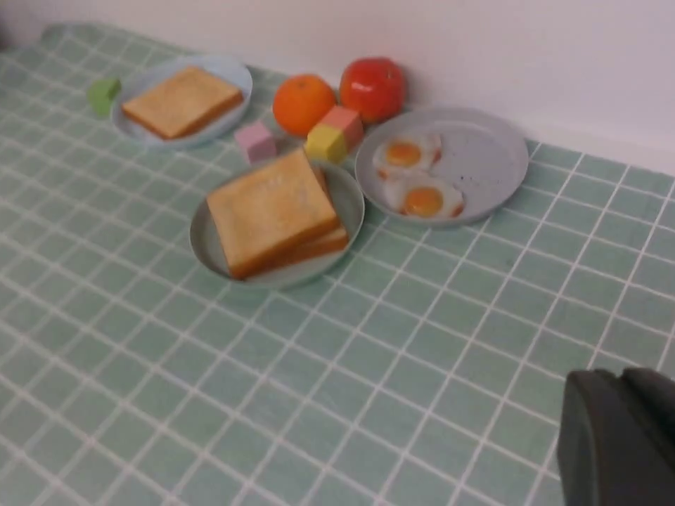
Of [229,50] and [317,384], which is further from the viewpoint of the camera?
[229,50]

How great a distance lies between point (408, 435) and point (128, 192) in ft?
1.527

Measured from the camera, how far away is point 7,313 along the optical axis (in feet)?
2.237

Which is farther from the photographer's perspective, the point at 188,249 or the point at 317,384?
the point at 188,249

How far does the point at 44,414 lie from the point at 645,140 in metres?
0.656

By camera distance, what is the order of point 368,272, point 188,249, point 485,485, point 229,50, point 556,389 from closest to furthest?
point 485,485
point 556,389
point 368,272
point 188,249
point 229,50

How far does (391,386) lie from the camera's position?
546 mm

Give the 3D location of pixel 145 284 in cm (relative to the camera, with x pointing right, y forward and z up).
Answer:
(-20.2, 67.8, -3.3)

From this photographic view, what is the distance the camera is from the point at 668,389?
97mm

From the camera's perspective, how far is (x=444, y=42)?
714 mm

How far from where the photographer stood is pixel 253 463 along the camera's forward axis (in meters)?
0.521

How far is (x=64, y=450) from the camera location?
56.1 cm

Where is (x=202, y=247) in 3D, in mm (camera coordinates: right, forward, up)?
(-143, 683, 6)

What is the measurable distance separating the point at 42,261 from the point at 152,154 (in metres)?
0.190

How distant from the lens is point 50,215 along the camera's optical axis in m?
0.777

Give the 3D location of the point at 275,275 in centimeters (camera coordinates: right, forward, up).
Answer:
(-6.3, 64.7, -2.3)

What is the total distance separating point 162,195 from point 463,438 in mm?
462

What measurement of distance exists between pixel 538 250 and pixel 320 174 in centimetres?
24.3

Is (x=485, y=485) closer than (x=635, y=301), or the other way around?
(x=485, y=485)

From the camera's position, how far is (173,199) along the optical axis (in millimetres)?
761

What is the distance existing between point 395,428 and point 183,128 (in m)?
0.454

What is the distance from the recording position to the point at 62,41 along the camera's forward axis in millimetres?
1060

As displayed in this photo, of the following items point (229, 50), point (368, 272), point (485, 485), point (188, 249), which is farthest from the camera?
point (229, 50)
